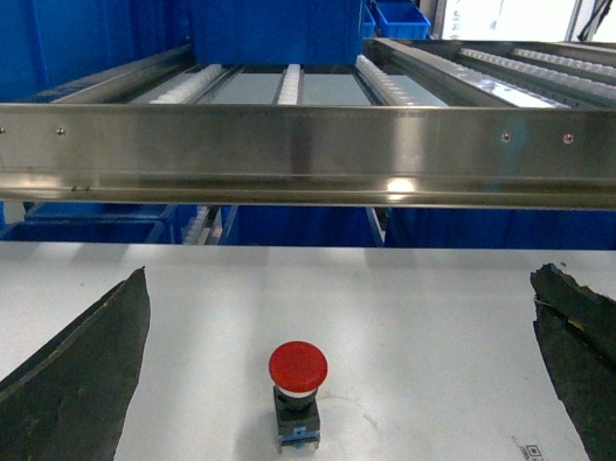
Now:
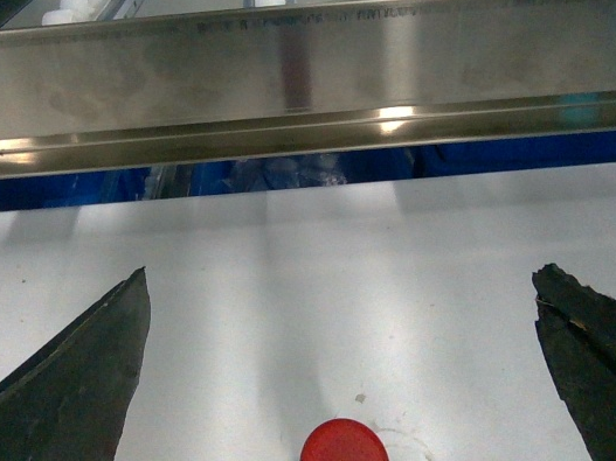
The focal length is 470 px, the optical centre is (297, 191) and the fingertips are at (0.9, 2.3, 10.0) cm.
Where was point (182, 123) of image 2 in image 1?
[218, 174]
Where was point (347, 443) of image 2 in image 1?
[298, 354]
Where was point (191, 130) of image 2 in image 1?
[222, 183]
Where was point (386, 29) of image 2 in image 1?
[367, 125]
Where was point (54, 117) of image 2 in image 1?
[129, 162]
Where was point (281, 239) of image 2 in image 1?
[275, 276]
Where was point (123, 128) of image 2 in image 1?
[177, 173]
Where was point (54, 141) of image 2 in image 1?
[129, 179]
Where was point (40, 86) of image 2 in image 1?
[128, 141]
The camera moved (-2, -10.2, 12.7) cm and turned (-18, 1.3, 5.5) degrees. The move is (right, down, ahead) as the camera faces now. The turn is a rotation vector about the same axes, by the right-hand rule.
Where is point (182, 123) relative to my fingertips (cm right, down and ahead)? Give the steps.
Match in image 1: (218, 174)
Lens distortion: small
Without the rotation = (218, 174) rotated by (18, -1.3, -5.5) degrees = (193, 28)
Parallax in y = 28 − 123 = -95 px
Pixels from centre = 28 − 191 = -163 px
Depth = (focal length × move down − pixels from centre × move ahead) ÷ parallax = (470 × (-10.2) − (-163) × 12.7) ÷ (-95) = (-4794 − (-2070.1)) ÷ (-95) = -2723.9 ÷ (-95) = 28.7 cm
Right of the camera = (x − centre x) × depth ÷ focal length = (182 − 297) × 28.7 ÷ 470 = -7.0 cm
Down from the camera = (y − centre y) × depth ÷ focal length = (123 − 191) × 28.7 ÷ 470 = -4.2 cm
From the fingertips = (right, down, depth) − fingertips = (-7.0, -4.2, 28.7) − (0.9, 2.3, 10.0) = (-7.9, -6.5, 18.7) cm
Between the fingers? no
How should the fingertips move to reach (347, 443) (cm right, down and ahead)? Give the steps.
Match in image 1: (298, 354)
Lens distortion: small
Without the rotation = (298, 354) rotated by (18, -1.3, -5.5) degrees = (295, 200)
Parallax in y = 200 − 443 = -243 px
Pixels from centre = 200 − 191 = 9 px
Depth = (focal length × move down − pixels from centre × move ahead) ÷ parallax = (470 × (-10.2) − 9 × 12.7) ÷ (-243) = (-4794 − 114.3) ÷ (-243) = -4908.3 ÷ (-243) = 20.2 cm
Right of the camera = (x − centre x) × depth ÷ focal length = (347 − 297) × 20.2 ÷ 470 = 2.1 cm
Down from the camera = (y − centre y) × depth ÷ focal length = (443 − 191) × 20.2 ÷ 470 = 10.8 cm
From the fingertips = (right, down, depth) − fingertips = (2.1, 10.8, 20.2) − (0.9, 2.3, 10.0) = (1.2, 8.5, 10.2) cm
Between the fingers? no
